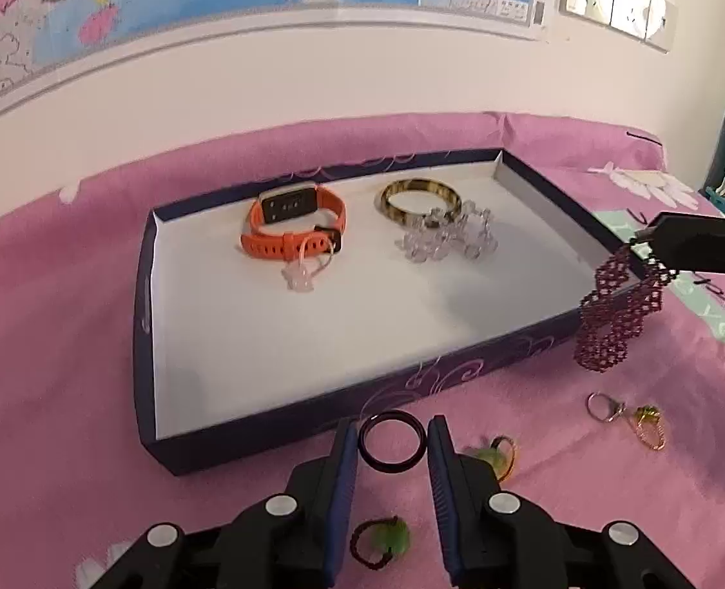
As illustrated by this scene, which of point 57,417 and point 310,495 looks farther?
point 57,417

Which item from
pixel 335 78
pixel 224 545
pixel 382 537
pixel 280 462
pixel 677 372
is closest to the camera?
pixel 224 545

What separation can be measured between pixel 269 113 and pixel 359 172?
11.0 cm

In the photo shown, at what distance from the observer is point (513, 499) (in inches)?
2.88

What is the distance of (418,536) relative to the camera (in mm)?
130

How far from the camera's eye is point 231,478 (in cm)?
14.7

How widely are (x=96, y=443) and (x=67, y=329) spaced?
0.324 ft

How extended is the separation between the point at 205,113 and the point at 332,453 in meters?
0.31

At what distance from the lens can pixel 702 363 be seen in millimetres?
187

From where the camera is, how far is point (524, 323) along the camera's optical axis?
0.699 ft

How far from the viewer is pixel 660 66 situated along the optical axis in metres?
0.40

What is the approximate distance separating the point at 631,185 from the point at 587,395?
344 millimetres

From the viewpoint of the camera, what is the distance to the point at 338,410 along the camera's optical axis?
156 millimetres

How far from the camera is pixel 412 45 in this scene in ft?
1.05

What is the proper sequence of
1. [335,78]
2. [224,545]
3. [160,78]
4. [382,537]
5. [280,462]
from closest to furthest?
[224,545] < [382,537] < [280,462] < [160,78] < [335,78]

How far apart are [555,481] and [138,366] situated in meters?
0.19

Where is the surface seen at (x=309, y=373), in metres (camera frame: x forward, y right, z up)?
(0.187, -0.026, -0.038)

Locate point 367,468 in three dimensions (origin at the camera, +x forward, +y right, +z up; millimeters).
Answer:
(153, 1, -72)

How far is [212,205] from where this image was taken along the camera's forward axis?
0.27 metres

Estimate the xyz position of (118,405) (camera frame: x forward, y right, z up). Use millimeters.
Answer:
(170, -127, -54)

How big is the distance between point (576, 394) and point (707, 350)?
0.13 meters

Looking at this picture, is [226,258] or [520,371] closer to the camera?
[520,371]

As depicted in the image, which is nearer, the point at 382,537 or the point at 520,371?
the point at 382,537
